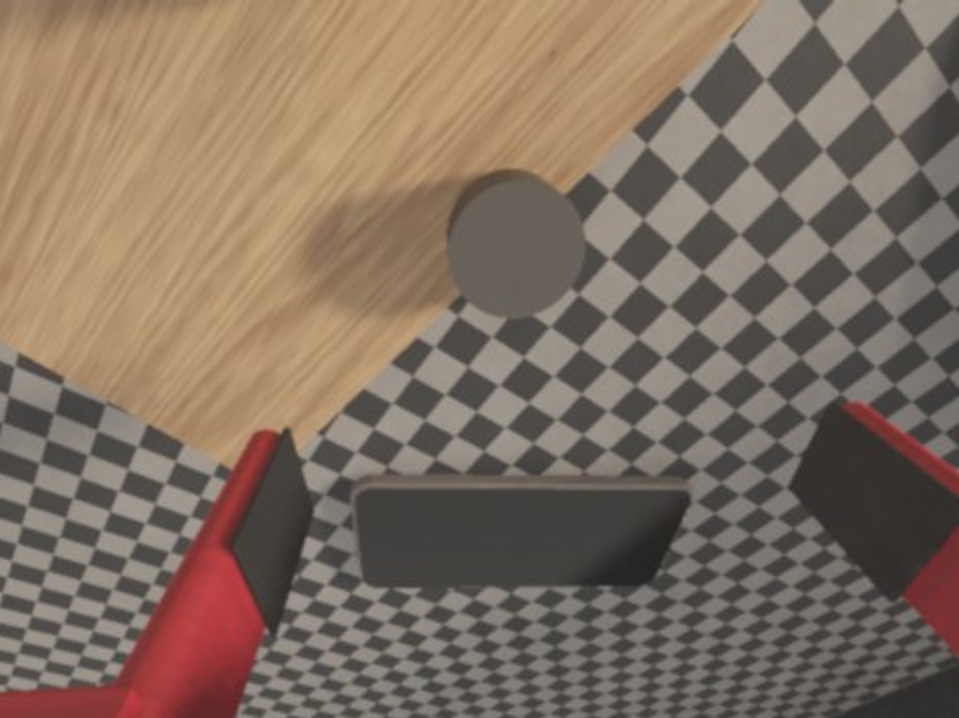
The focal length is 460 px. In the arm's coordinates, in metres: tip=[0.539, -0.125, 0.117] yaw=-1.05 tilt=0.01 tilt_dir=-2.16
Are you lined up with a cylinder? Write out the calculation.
Cylinder: pixel (513, 243)
Where the gripper would land: (506, 303)
Gap right in the picture ≈ -0.001 m
Gap up in the picture ≈ 0.026 m
Picture right, in the arm's axes = (cos(yaw), sin(yaw)) = (cos(-1.05), sin(-1.05)) = (0.498, -0.867)
Picture up, in the arm's axes = (-sin(yaw), cos(yaw)) = (0.867, 0.498)
Move = gap right × picture right + gap up × picture up = -0.001 × (0.498, -0.867) + 0.026 × (0.867, 0.498) = (0.022, 0.014) m
New position = tip + move = (0.539, -0.125) + (0.022, 0.014) = (0.561, -0.111) m
Distance to move = √(0.022² + 0.014²) = 0.026 m
Lined up (within 0.02 m)? 0.026 ≥ 0.02, so no
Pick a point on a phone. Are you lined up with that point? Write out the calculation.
Phone: pixel (515, 529)
Where the gripper would land: (506, 303)
Gap right in the picture ≈ 0.006 m
Gap up in the picture ≈ -0.110 m
Picture right, in the arm's axes = (cos(yaw), sin(yaw)) = (cos(-1.05), sin(-1.05)) = (0.498, -0.867)
Picture up, in the arm's axes = (-sin(yaw), cos(yaw)) = (0.867, 0.498)
Move = gap right × picture right + gap up × picture up = 0.006 × (0.498, -0.867) + (-0.110) × (0.867, 0.498) = (-0.092, -0.060) m
New position = tip + move = (0.539, -0.125) + (-0.092, -0.060) = (0.447, -0.185) m
Distance to move = √((-0.092)² + (-0.060)²) = 0.110 m
Lined up (within 0.02 m)? 0.110 ≥ 0.02, so no
